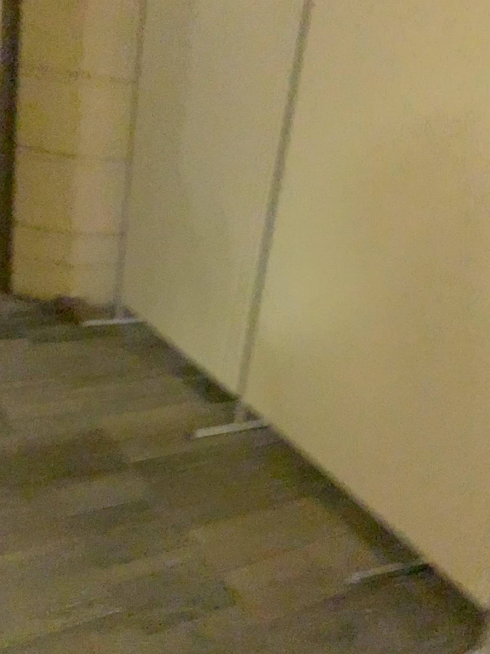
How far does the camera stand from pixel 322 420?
7.31 ft

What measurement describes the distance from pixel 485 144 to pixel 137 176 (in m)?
2.05

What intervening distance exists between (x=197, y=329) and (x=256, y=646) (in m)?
1.52

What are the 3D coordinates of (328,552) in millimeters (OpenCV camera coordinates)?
(254, 685, 2027)

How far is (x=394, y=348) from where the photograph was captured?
1.94 meters

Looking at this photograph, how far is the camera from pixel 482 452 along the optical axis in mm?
1695

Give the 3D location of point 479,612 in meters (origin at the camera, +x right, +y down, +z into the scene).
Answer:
(0.64, 0.78, 1.84)

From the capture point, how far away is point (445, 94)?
5.69 ft

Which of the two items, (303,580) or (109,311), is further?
(109,311)

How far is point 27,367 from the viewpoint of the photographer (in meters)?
2.91

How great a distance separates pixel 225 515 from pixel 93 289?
2052mm

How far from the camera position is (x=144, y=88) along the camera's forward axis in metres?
3.22

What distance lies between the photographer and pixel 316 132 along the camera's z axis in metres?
2.18

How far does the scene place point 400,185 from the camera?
188 cm

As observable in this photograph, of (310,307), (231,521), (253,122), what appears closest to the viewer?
(231,521)

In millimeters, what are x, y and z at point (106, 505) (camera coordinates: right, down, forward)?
(-434, 558, 2071)

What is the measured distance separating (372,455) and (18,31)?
280cm

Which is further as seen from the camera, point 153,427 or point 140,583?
point 153,427

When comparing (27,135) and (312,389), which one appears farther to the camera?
(27,135)

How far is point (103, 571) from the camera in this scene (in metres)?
1.79

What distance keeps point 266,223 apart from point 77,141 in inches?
60.9

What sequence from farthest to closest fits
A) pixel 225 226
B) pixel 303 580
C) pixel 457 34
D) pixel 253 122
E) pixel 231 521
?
pixel 225 226, pixel 253 122, pixel 231 521, pixel 303 580, pixel 457 34

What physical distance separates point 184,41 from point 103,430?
1.67 metres
